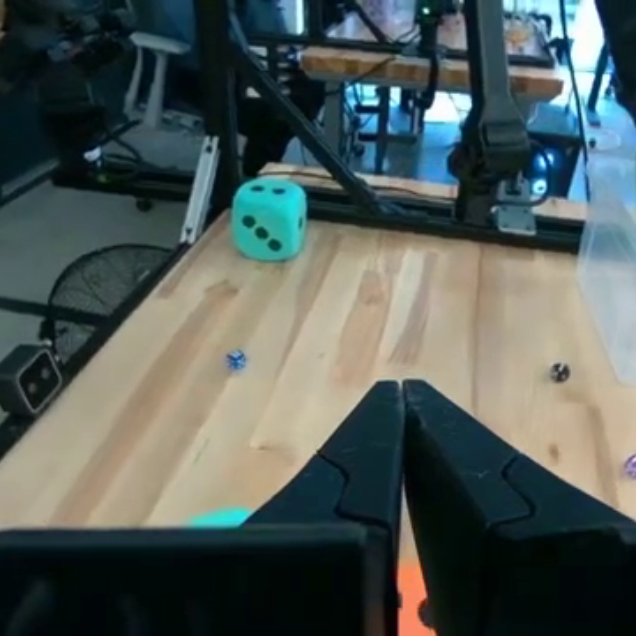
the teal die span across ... 90mm.
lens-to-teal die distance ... 698mm.
